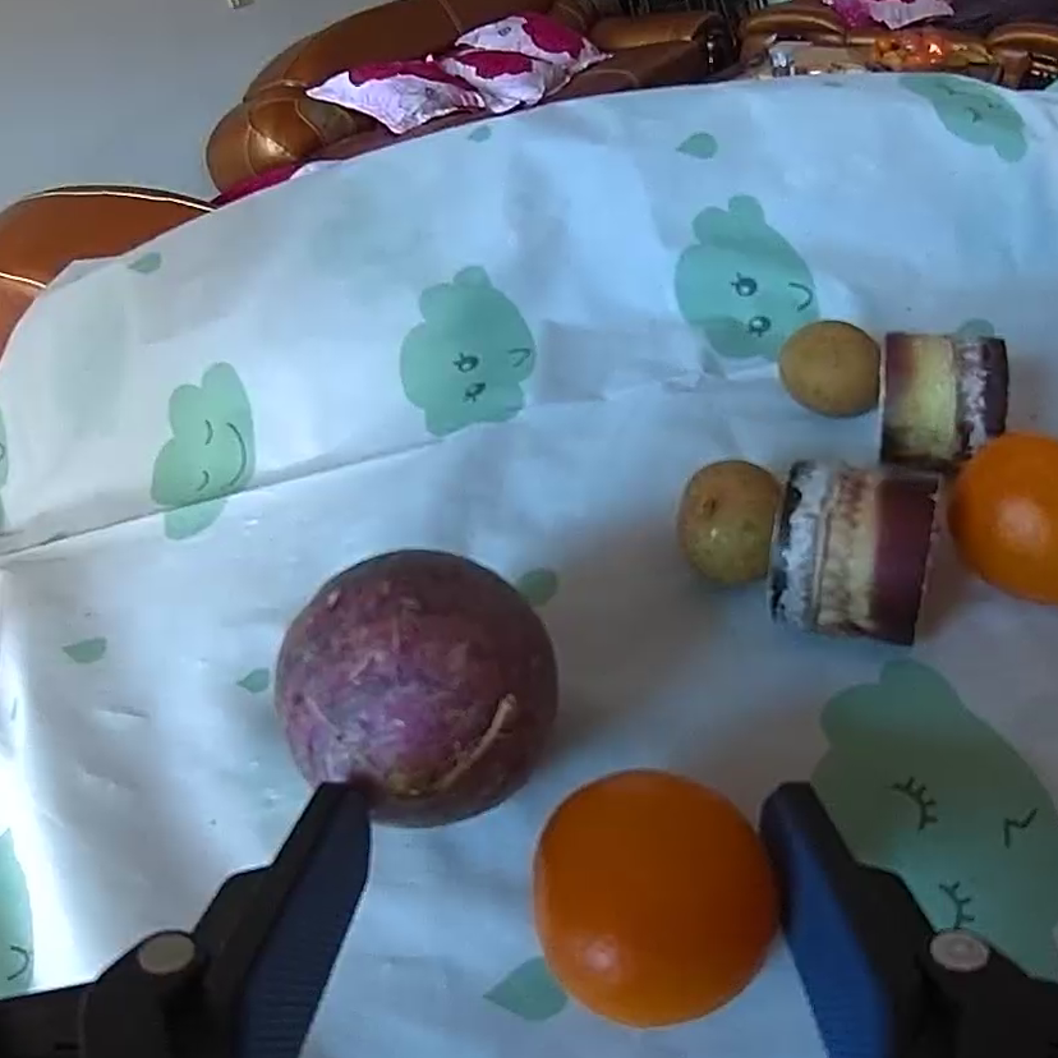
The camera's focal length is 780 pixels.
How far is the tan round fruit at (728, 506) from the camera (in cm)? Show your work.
Physical size ~ 2.6 cm
Opposite edges: (715, 582), (737, 460)
Size in the image = sqrt((737 - 715)**2 + (582 - 460)**2) = 124 px
Depth = focal length * physical size / size in the image = 780 * 2.6 / 124 = 16.4 cm
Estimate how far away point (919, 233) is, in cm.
22.5
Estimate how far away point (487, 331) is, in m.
0.243
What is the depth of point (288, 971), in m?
0.080
